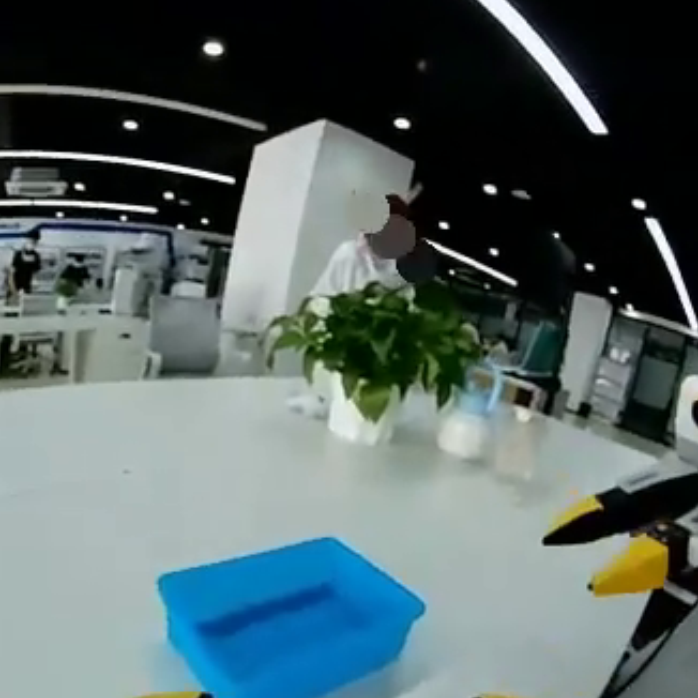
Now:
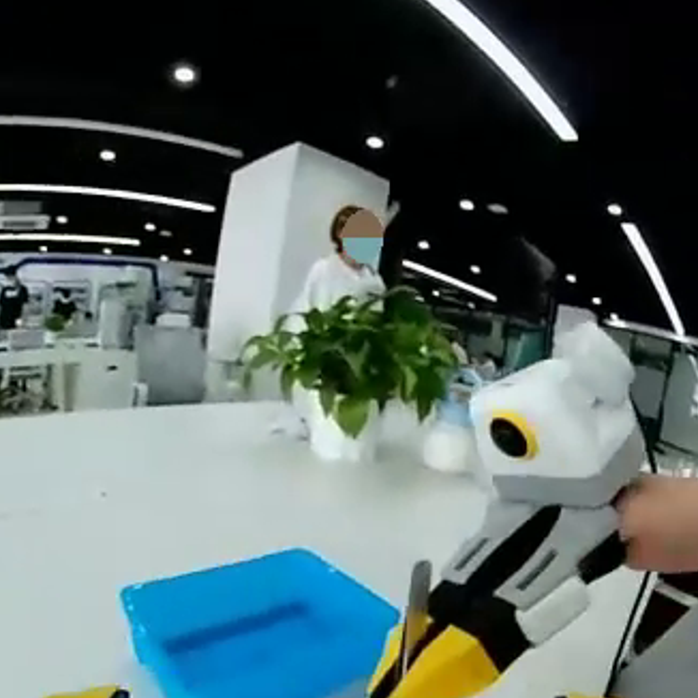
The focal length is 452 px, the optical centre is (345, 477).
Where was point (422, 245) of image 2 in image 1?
[442, 225]
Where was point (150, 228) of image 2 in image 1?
[169, 196]
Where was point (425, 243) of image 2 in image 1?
[445, 223]
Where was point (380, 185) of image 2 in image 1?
[404, 165]
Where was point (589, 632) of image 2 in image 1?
[603, 622]
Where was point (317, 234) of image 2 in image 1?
[338, 211]
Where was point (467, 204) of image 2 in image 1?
[491, 188]
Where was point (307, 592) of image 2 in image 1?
[335, 578]
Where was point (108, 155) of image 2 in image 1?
[130, 124]
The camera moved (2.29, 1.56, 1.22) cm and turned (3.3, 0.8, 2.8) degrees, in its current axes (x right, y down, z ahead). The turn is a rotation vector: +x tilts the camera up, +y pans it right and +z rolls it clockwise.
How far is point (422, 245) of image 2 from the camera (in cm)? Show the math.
In image 1: (442, 225)
Lens distortion: too large to triangulate
Depth ≈ 439.3 cm
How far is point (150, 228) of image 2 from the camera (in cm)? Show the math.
In image 1: (169, 196)
Lens distortion: too large to triangulate
Depth ≈ 417.7 cm
